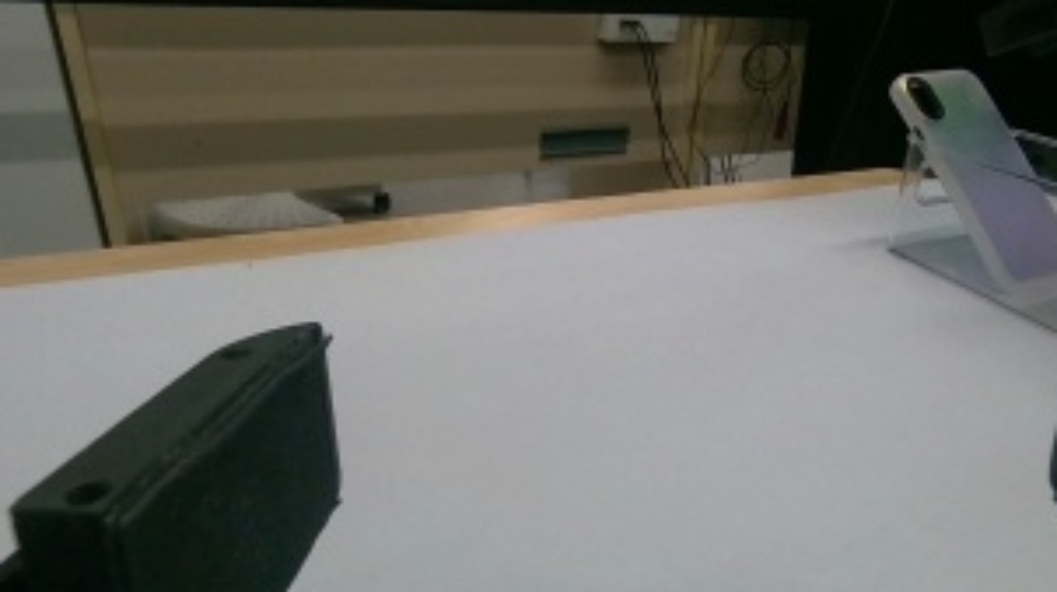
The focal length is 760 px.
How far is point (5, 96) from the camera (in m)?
1.095
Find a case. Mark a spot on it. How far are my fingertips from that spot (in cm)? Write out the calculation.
Where the fingertips would meet: pixel (674, 355), depth ≈ 11.4 cm
Case: pixel (988, 183), depth ≈ 43.7 cm
Ahead = object depth − fingertip depth = 43.7 − 11.4 = 32.3 cm
Right of the fingertips ≈ 20.9 cm
Down from the fingertips ≈ -7.7 cm
Total distance = √(ahead² + right² + down²) = √(32.3² + 20.9² + (-7.7)²) = 39.2 cm
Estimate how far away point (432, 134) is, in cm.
146.1
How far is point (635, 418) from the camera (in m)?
0.294
